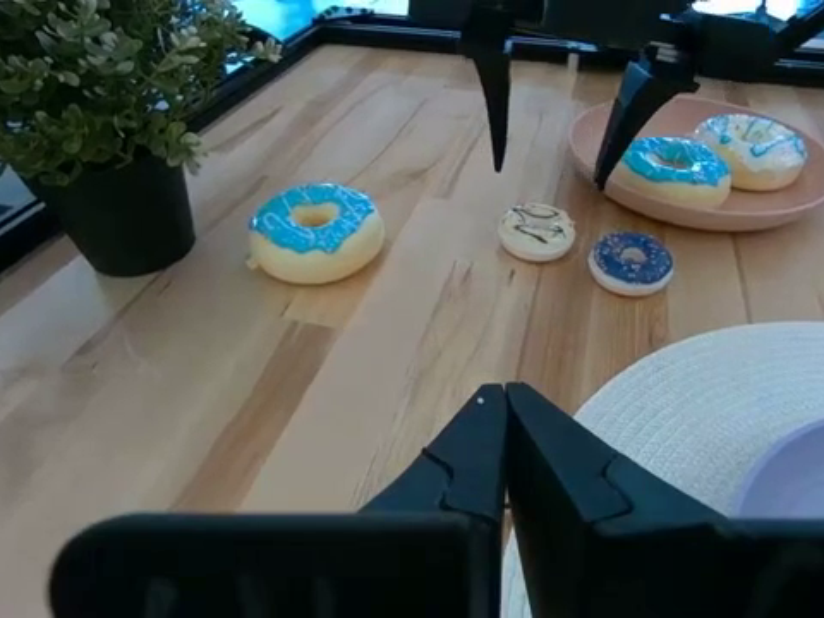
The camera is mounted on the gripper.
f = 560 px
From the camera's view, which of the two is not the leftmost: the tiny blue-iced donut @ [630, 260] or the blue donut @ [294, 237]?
The tiny blue-iced donut
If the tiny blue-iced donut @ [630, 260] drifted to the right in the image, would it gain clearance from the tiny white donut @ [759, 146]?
No
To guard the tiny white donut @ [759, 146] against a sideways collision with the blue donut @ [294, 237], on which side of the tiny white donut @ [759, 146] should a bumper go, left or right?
Left
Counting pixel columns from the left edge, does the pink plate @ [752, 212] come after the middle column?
Yes
